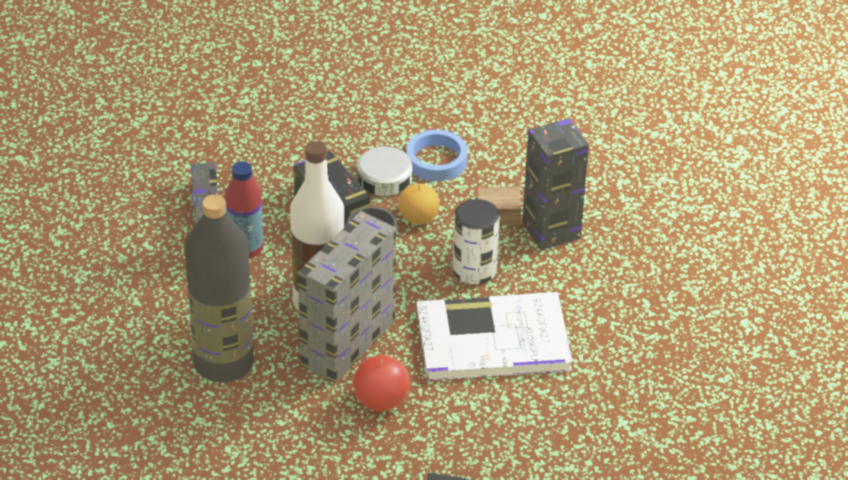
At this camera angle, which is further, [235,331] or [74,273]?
[74,273]

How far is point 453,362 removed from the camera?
334.2cm

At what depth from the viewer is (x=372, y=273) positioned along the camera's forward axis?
328.9 cm

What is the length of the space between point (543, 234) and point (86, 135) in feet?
2.507

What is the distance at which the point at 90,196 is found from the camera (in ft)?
11.849

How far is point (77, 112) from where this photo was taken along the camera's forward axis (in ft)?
12.324

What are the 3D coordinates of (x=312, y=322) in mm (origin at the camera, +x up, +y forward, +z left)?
(-116, 3277, 157)

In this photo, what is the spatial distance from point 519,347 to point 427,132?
48.5cm

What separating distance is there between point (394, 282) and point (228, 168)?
0.436m

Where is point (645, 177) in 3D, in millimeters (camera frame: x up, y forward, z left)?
(99, 3666, -350)

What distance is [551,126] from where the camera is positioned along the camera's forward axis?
136.08 inches

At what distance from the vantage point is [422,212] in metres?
3.541

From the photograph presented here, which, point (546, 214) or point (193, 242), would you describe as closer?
point (193, 242)

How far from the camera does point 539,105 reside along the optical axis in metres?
3.789

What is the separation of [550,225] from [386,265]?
317 millimetres

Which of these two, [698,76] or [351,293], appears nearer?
[351,293]

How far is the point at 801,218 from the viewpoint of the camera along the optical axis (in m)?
3.604
